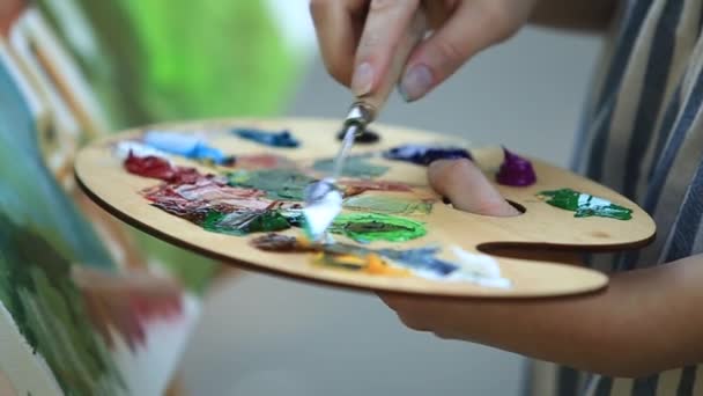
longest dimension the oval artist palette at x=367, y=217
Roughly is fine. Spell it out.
Two hundred eighty-four millimetres
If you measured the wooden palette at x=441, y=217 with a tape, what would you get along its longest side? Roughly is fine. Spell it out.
Two hundred eighty-one millimetres
